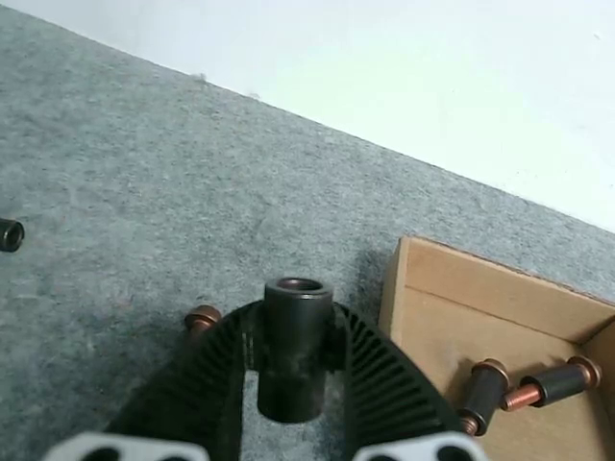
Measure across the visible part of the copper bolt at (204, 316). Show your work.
Actual size ≈ 1.8 cm
Opposite edges: (187, 329), (215, 308)
Apparent size = √((215 − 187)² + (329 − 308)²) = 35 px
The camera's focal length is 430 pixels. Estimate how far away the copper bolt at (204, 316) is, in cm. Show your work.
Depth = focal length × actual size / apparent size = 430 × 1.8 / 35 = 22.1 cm
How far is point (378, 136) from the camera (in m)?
0.455
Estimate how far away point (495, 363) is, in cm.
24.4
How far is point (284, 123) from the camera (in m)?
0.441
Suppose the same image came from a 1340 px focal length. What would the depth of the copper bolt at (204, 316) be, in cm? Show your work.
Depth = focal length × actual size / apparent size = 1340 × 1.8 / 35 = 68.9 cm
